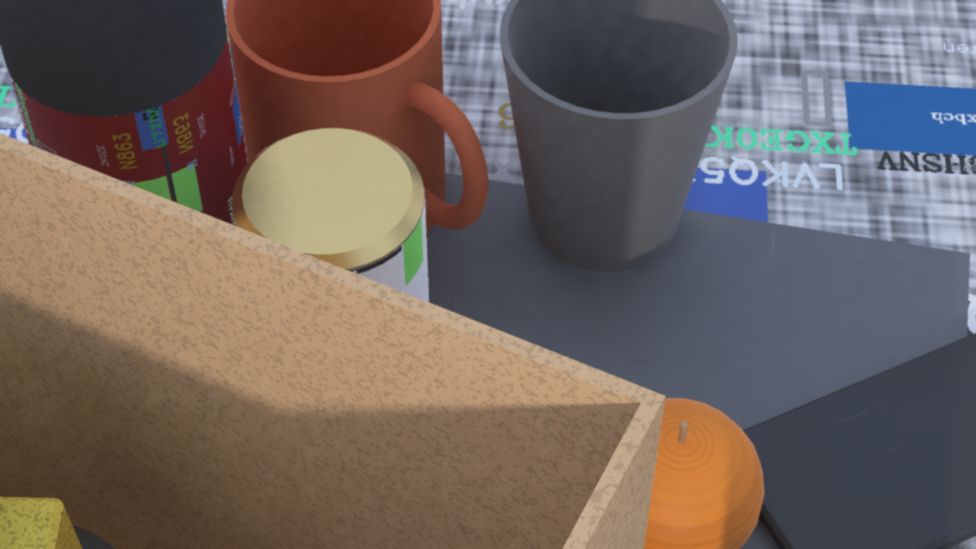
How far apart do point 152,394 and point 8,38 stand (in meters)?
0.129

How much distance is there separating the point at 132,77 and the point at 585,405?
21.7 cm

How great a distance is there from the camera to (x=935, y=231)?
0.738m

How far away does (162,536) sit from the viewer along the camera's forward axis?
1.983 feet

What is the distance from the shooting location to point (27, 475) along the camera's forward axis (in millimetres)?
621

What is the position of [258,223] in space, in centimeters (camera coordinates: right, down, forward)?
(-7.7, -1.7, 57.7)

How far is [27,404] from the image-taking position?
577 mm

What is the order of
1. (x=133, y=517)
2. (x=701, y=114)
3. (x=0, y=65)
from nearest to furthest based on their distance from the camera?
(x=133, y=517) < (x=701, y=114) < (x=0, y=65)

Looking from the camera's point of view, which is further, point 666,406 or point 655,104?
point 655,104

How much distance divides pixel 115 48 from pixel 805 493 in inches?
11.75

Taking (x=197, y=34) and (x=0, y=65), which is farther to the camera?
(x=0, y=65)

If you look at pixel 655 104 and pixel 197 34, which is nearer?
pixel 197 34

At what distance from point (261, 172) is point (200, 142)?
25 millimetres

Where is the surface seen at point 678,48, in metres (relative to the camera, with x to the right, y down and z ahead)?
(0.078, -0.092, 0.704)

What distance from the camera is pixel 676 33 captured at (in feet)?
2.298

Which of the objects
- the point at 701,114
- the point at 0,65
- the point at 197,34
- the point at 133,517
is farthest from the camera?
the point at 0,65

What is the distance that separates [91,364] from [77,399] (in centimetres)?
2.8

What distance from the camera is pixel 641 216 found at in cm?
69.1

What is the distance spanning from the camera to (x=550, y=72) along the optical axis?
0.715 metres

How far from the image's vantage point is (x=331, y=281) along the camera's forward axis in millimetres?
437

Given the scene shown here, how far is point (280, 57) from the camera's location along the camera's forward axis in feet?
2.387

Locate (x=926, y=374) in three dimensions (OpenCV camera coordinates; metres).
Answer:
(0.173, 0.039, 0.679)

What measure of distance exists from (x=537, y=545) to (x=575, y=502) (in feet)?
0.104
